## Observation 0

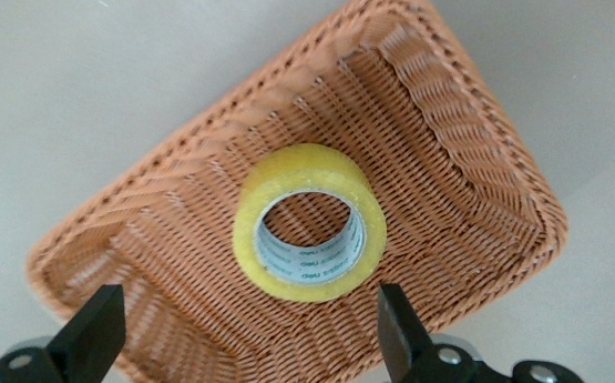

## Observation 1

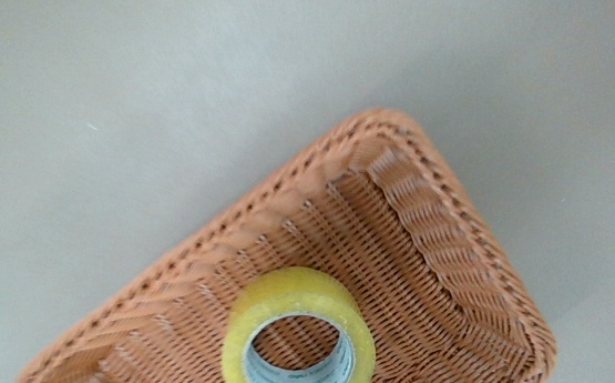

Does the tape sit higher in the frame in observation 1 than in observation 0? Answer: no
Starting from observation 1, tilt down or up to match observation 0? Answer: down
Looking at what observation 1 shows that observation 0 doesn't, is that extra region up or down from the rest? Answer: up
